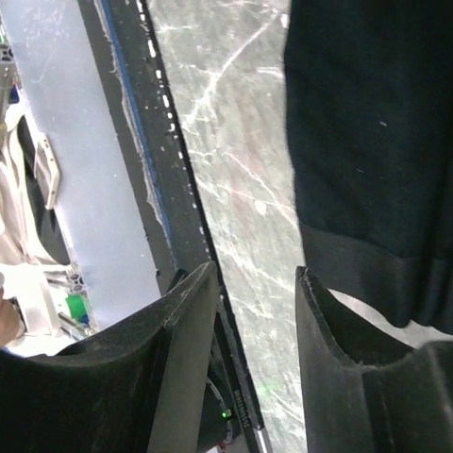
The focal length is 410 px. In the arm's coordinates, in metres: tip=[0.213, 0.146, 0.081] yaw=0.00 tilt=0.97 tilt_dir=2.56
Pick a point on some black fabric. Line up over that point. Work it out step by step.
Black fabric: pixel (401, 66)
Going straight down, the gripper lands at: (354, 234)
Offset right in the picture ≈ 0.017 m
Offset up in the picture ≈ 0.071 m
Picture right, in the arm's axes = (cos(yaw), sin(yaw)) = (cos(0.00), sin(0.00)) = (1.000, 0.000)
Picture up, in the arm's axes = (-sin(yaw), cos(yaw)) = (0.000, 1.000)
Move = offset right × picture right + offset up × picture up = 0.017 × (1.000, 0.000) + 0.071 × (0.000, 1.000) = (0.017, 0.071) m
Goal = tip + move = (0.213, 0.146) + (0.017, 0.071) = (0.230, 0.217) m
Distance to move = √(0.017² + 0.071²) = 0.073 m
Lined up before the move (within 0.02 m)? 0.073 ≥ 0.02, so no
